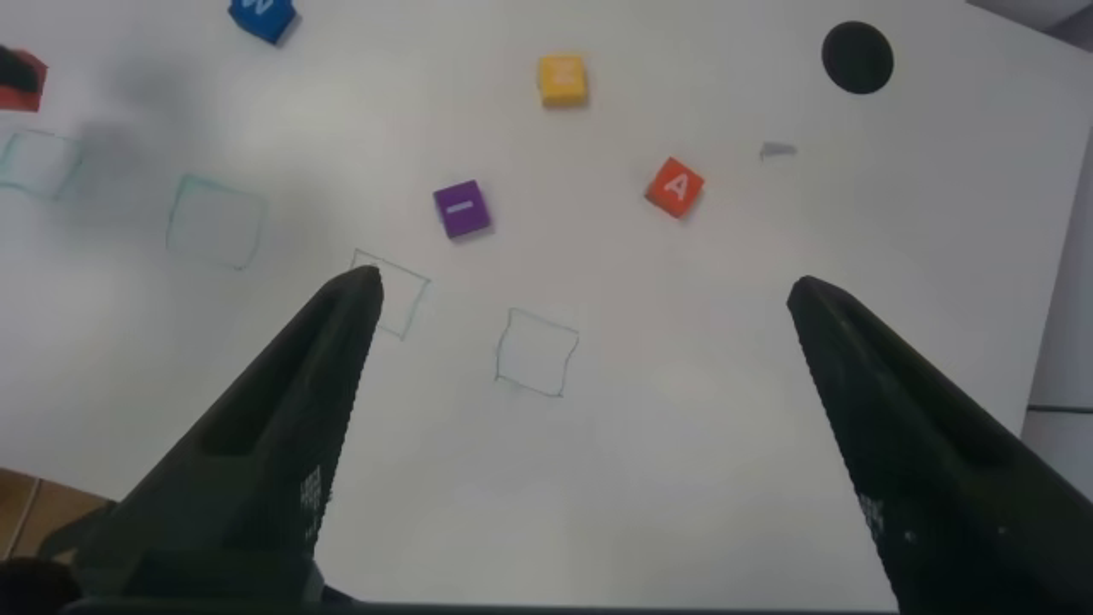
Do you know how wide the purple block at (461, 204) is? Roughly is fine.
3 cm
